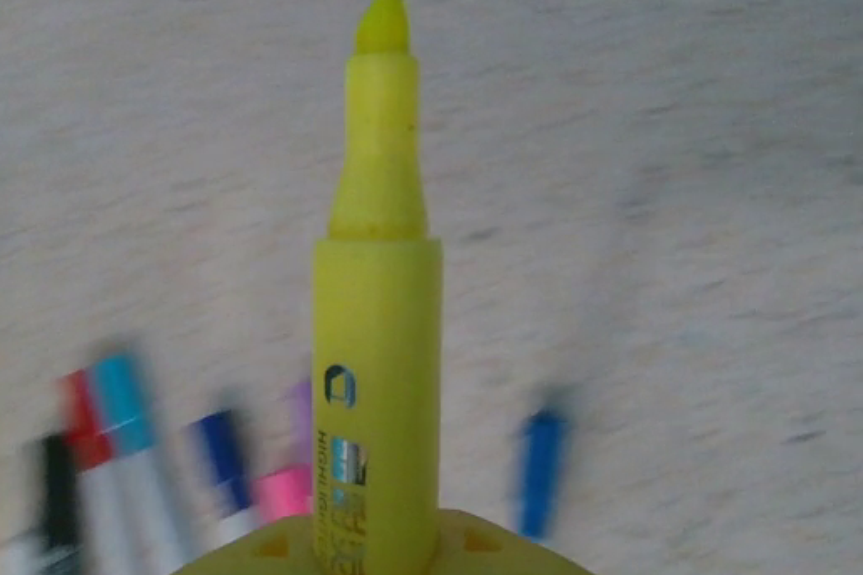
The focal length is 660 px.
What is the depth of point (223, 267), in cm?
23.1
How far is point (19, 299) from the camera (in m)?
0.262
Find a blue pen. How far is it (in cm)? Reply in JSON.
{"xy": [160, 520], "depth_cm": 22.7}
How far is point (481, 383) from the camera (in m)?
0.199
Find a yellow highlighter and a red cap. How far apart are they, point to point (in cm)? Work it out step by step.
Yellow highlighter: at (376, 305), depth ≈ 7.1 cm
Red cap: at (93, 448), depth ≈ 23.5 cm
Difference in the image plane ≈ 11.3 cm
Depth difference = 23.5 − 7.1 = 16.4 cm
Distance = √(difference in the image plane² + depth difference²) = √(11.3² + 16.4²) = 19.9 cm
